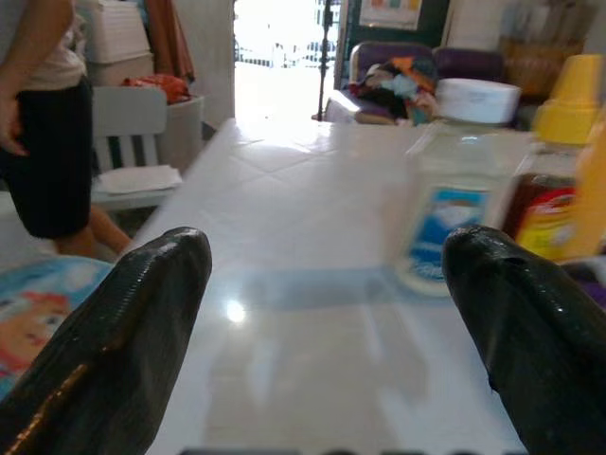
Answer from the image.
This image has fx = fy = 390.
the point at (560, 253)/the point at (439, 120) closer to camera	point at (439, 120)
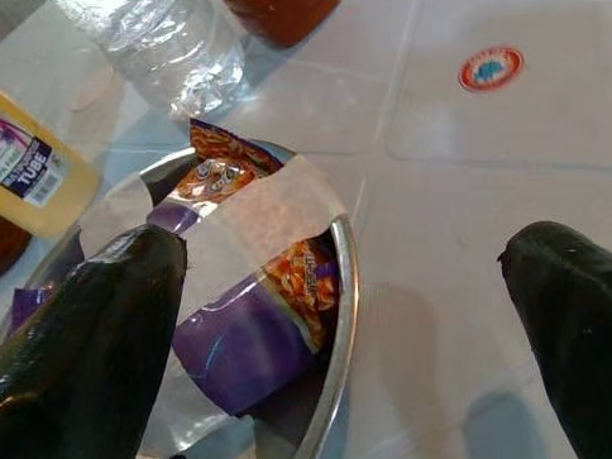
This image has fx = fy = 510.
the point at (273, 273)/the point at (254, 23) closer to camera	point at (273, 273)
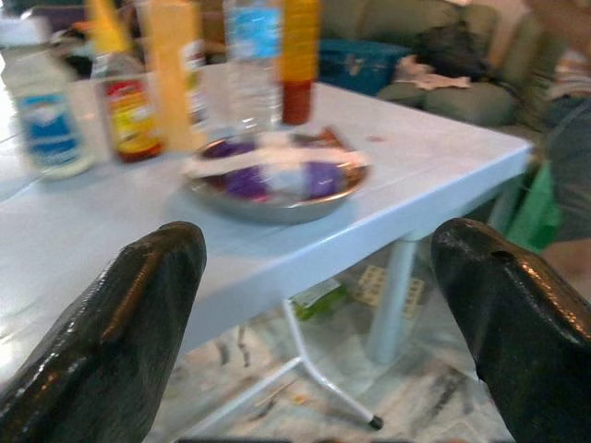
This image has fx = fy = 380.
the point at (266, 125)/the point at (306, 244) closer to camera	point at (306, 244)
